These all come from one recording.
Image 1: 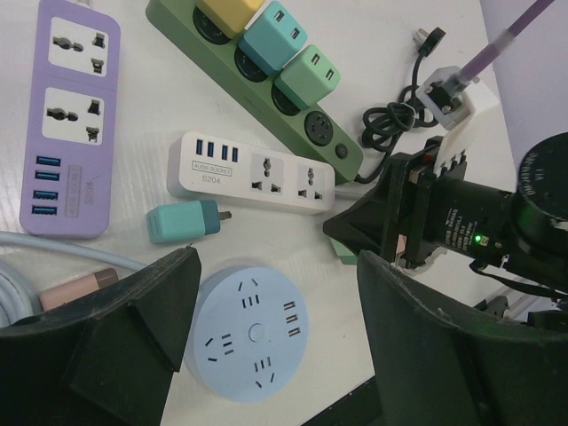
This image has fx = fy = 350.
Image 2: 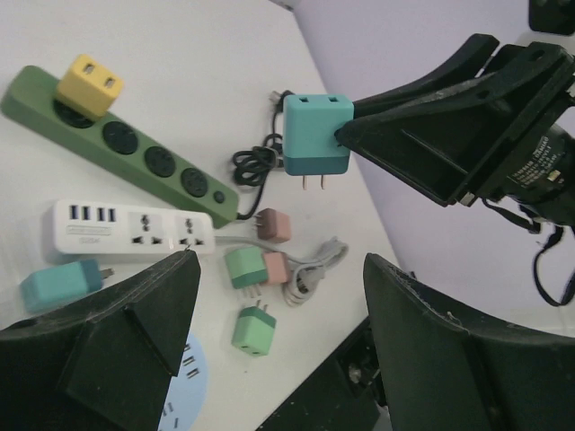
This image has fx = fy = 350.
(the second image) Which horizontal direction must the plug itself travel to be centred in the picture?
Right.

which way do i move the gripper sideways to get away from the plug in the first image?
Right.

